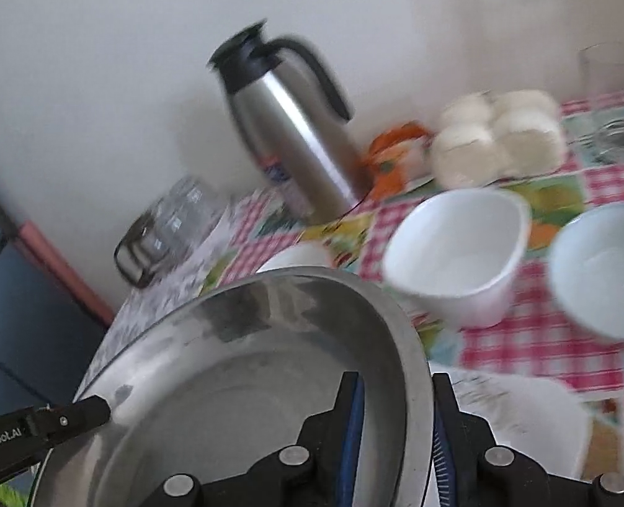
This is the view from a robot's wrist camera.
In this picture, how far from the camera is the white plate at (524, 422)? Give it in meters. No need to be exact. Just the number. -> 0.19
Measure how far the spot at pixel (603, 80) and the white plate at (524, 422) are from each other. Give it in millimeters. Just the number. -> 315
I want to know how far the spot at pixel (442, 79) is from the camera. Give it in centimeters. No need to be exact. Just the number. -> 52
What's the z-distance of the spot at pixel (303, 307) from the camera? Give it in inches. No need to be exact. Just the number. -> 7
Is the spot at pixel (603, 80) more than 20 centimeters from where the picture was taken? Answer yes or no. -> yes
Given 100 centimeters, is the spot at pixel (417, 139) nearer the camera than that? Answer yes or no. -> yes
